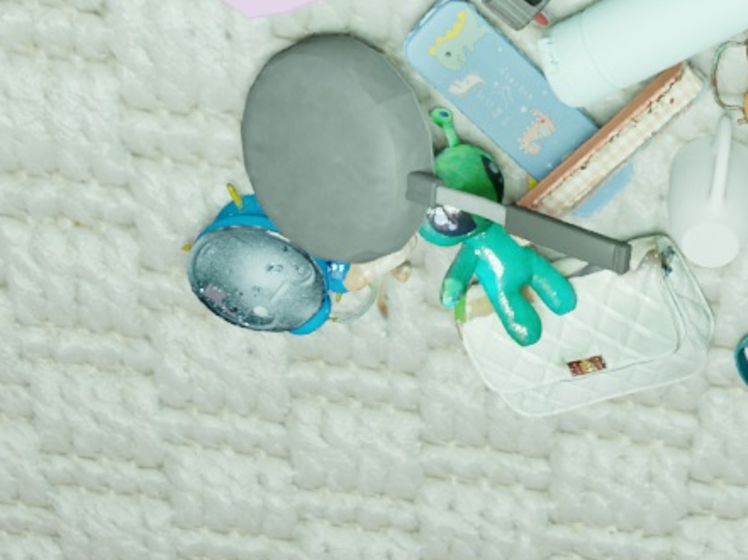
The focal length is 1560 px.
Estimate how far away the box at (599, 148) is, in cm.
115.4
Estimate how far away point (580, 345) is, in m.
1.257
